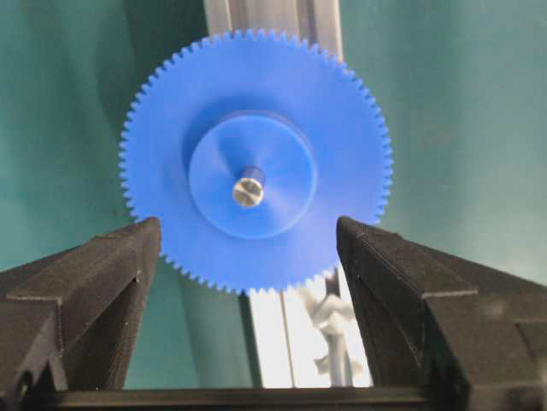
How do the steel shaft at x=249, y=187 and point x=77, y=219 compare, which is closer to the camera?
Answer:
The steel shaft at x=249, y=187
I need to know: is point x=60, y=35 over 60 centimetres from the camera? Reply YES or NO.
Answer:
NO
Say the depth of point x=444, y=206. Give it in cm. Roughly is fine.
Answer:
Approximately 30 centimetres
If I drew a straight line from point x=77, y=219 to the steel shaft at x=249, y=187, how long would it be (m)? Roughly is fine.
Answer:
Approximately 0.15 metres
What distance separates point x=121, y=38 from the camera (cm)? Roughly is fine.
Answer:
Approximately 28 centimetres
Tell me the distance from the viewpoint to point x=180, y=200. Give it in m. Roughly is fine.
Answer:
Approximately 0.24 metres
